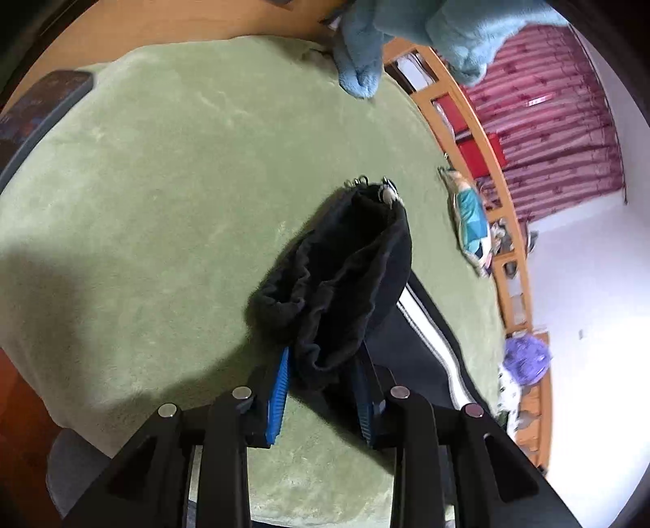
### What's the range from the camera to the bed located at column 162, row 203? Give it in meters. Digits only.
0.099

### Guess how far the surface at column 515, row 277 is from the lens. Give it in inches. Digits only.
73.8

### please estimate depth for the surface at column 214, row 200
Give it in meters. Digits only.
0.121

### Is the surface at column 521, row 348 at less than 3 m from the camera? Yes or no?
yes

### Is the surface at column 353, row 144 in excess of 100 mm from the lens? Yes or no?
yes

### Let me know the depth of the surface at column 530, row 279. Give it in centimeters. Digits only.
177.5

